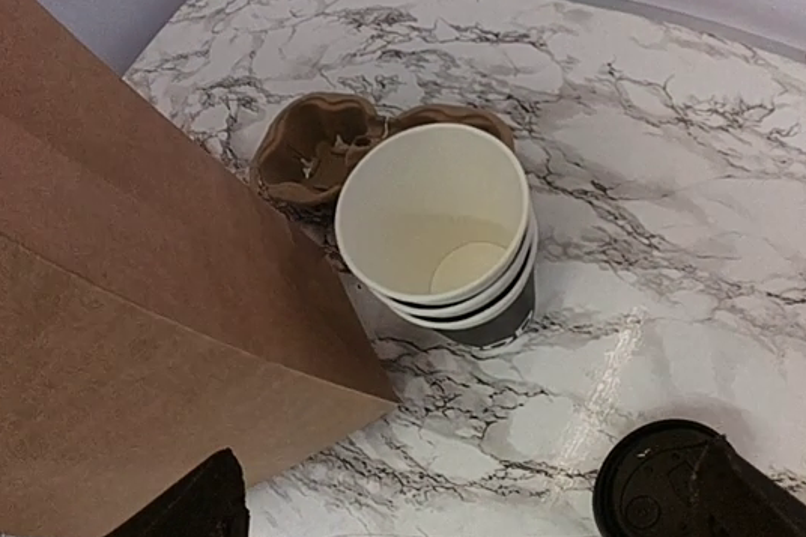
Which side of the black lid, left or right from the camera's view, is nearer to the cardboard carrier for a hand to reach in? left
Supposing the image were spun a quarter turn four times, would the cardboard carrier lie to the right or left of the black lid? left
Cutting away the image from the top down, is the black lid gone before the cardboard carrier? no
If the arm drove the camera straight at either of the cardboard carrier or the black lid at the same speed, which would leave more time to stop before impact? the black lid
